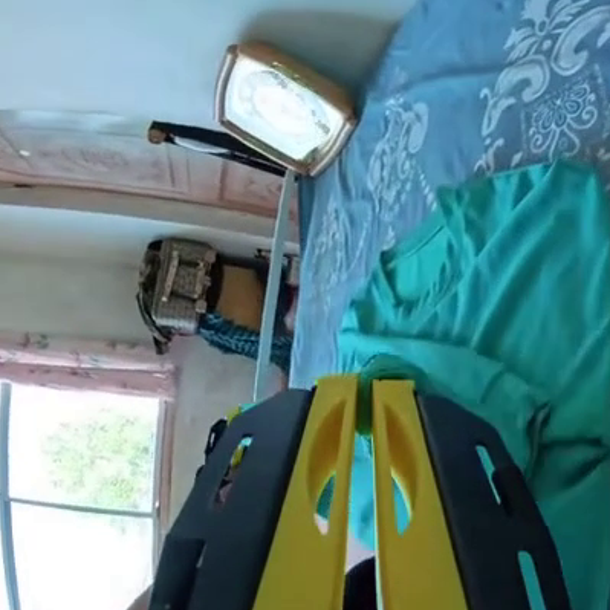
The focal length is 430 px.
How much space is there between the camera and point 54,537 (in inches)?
122.71

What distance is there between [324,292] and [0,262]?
3249mm

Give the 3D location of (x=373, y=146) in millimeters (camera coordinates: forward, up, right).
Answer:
(885, 342, 138)

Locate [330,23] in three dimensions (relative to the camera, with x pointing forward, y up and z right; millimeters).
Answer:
(881, 644, 41)

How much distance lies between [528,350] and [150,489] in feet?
12.180

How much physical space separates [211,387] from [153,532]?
140.3 cm

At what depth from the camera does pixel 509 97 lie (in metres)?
0.440

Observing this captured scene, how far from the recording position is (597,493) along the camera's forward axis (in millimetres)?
226

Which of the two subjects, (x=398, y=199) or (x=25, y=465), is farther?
(x=25, y=465)

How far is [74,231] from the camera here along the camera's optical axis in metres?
2.669

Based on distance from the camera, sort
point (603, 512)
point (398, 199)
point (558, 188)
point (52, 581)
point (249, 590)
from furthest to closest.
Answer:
point (52, 581) → point (398, 199) → point (558, 188) → point (603, 512) → point (249, 590)

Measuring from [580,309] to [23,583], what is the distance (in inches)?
182.95

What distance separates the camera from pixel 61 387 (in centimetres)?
304.5

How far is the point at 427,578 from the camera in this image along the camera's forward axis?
0.058m

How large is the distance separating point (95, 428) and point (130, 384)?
580 millimetres

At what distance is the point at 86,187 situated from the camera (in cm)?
221.9

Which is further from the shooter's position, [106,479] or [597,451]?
[106,479]

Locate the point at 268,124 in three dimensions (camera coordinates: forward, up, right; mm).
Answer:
(1226, 532, -115)

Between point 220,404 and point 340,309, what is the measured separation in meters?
2.664

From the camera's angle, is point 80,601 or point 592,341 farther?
point 80,601

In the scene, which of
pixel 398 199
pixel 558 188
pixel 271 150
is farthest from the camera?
pixel 271 150

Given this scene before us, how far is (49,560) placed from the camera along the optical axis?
307.0cm

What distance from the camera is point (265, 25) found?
916 mm
